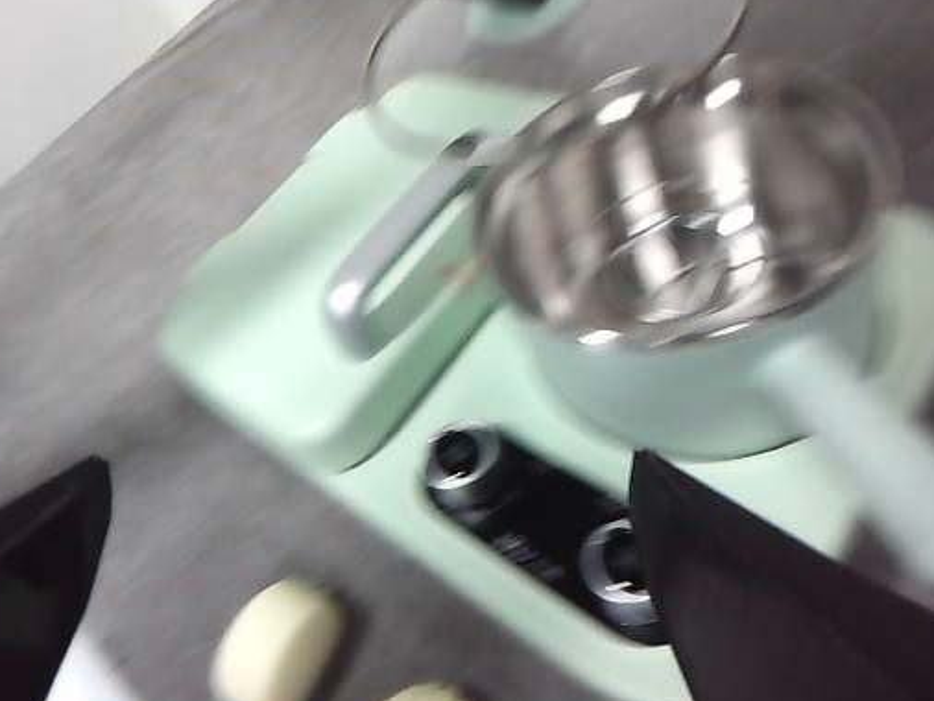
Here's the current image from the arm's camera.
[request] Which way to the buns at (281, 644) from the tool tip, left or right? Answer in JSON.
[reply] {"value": "left"}
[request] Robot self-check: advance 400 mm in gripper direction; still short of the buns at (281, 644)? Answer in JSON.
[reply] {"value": false}
